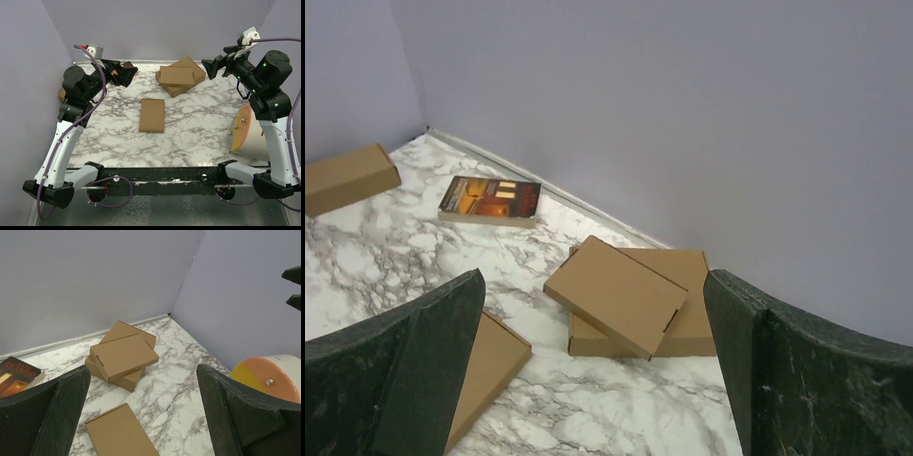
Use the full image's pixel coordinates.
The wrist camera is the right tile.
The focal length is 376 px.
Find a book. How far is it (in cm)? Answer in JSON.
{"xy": [490, 198], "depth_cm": 80.8}
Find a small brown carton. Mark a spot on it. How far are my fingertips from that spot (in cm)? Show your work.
Where the fingertips would meet: pixel (593, 275), depth ≈ 14.9 cm
Small brown carton: pixel (347, 178), depth ≈ 74.6 cm
Ahead = object depth − fingertip depth = 74.6 − 14.9 = 59.7 cm
Right of the fingertips ≈ -52.3 cm
Down from the fingertips ≈ -12.2 cm
Straight-line distance = √(ahead² + right² + down²) = √(59.7² + (-52.3)² + (-12.2)²) = 80.3 cm
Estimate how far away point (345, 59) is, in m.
0.753
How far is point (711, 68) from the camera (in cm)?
54.3
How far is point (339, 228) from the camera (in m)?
0.729
